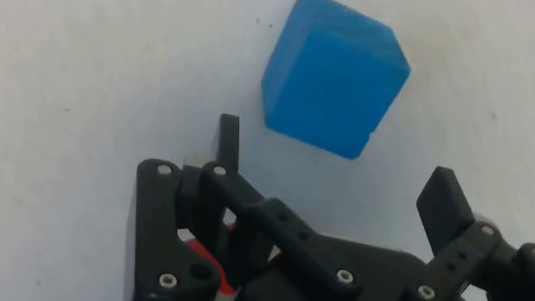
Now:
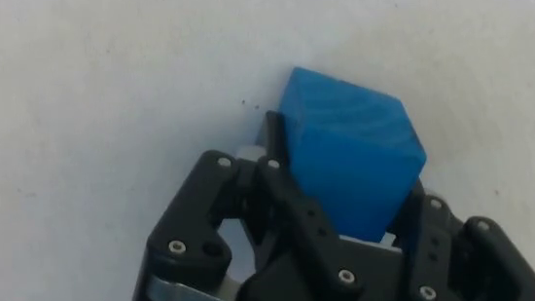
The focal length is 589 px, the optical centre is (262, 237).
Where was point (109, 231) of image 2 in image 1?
[135, 148]
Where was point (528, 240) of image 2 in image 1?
[523, 165]
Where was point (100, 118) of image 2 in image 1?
[128, 37]
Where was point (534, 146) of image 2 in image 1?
[528, 70]
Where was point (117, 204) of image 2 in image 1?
[142, 121]
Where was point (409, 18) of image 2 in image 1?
out of view
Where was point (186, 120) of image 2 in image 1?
[205, 39]
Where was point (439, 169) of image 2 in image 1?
[438, 91]
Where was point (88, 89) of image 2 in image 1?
[117, 8]
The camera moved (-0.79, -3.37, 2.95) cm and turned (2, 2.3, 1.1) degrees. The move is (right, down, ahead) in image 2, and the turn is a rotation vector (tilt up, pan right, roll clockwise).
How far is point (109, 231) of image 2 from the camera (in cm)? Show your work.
In image 1: (135, 148)
Lens distortion: small
With the camera's turn undone = (135, 148) rotated by (-2, -2.3, -1.1) degrees = (109, 171)
Parallax in y = 171 - 231 = -60 px
Pixels from centre = 171 - 237 = -66 px
Depth = (focal length * move down - pixels from centre * move ahead) / parallax = (589 * (-3.37) - (-66) * 2.95) / (-60) = (-1984.93 - (-194.7)) / (-60) = -1790.23 / (-60) = 29.8 cm
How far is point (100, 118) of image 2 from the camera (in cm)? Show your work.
In image 1: (128, 37)
Lens distortion: small
With the camera's turn undone = (128, 37) rotated by (-2, -2.3, -1.1) degrees = (101, 61)
Parallax in y = 61 - 118 = -57 px
Pixels from centre = 61 - 237 = -176 px
Depth = (focal length * move down - pixels from centre * move ahead) / parallax = (589 * (-3.37) - (-176) * 2.95) / (-57) = (-1984.93 - (-519.2)) / (-57) = -1465.73 / (-57) = 25.7 cm
